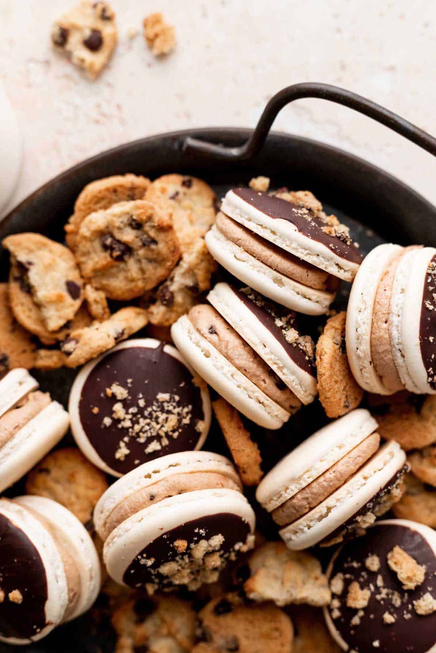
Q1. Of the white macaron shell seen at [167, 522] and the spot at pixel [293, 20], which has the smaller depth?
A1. the white macaron shell seen at [167, 522]

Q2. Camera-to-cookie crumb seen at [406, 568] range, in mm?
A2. 285 millimetres from the camera.

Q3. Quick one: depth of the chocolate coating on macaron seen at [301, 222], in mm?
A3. Maybe 273 millimetres.

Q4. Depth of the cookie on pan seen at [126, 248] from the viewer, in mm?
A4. Depth: 298 millimetres.

